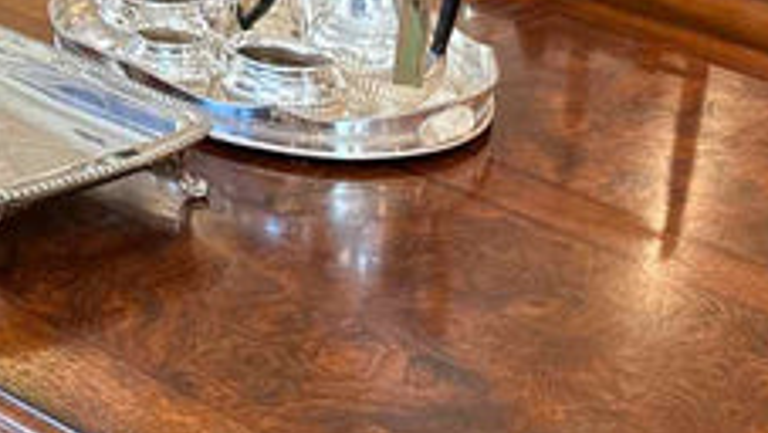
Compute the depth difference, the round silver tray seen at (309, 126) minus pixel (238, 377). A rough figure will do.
The round silver tray seen at (309, 126) sits 1 ft further back.

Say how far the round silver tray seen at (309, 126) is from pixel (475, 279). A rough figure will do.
About 1 ft apart.

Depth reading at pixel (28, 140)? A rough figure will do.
That's 7 ft.

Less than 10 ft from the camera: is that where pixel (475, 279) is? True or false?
True.

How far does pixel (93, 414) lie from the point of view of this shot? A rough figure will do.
I'd estimate 6 ft.

